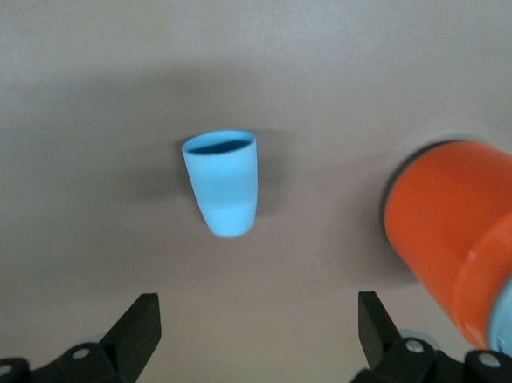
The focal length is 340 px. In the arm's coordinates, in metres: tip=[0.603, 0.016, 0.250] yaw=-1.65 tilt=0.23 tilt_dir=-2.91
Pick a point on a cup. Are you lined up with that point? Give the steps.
Cup: pixel (223, 183)
Going straight down, the gripper lands at: (255, 168)
Offset right in the image: about -0.032 m
Offset up in the image: about -0.009 m
Image right, in the arm's axes = (cos(yaw), sin(yaw)) = (cos(-1.65), sin(-1.65)) = (-0.079, -0.997)
Image up, in the arm's axes = (-sin(yaw), cos(yaw)) = (0.997, -0.079)
Move = offset right * image right + offset up * image up = -0.032 * (-0.079, -0.997) + (-0.009) * (0.997, -0.079) = (-0.006, 0.033) m
New position = tip + move = (0.603, 0.016) + (-0.006, 0.033) = (0.597, 0.049) m
Distance to move = sqrt((-0.006)^2 + 0.033^2) = 0.034 m
Lined up (within 0.02 m)? 0.034 >= 0.02, so no
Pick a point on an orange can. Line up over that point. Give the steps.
Orange can: pixel (472, 227)
Going straight down, the gripper lands at: (255, 168)
Offset right in the image: about 0.188 m
Offset up in the image: about -0.031 m
Image right, in the arm's axes = (cos(yaw), sin(yaw)) = (cos(-1.65), sin(-1.65)) = (-0.079, -0.997)
Image up, in the arm's axes = (-sin(yaw), cos(yaw)) = (0.997, -0.079)
Move = offset right * image right + offset up * image up = 0.188 * (-0.079, -0.997) + (-0.031) * (0.997, -0.079) = (-0.046, -0.185) m
New position = tip + move = (0.603, 0.016) + (-0.046, -0.185) = (0.557, -0.169) m
Distance to move = sqrt((-0.046)^2 + (-0.185)^2) = 0.191 m
Lined up to begin with (within 0.02 m)? 0.191 >= 0.02, so no
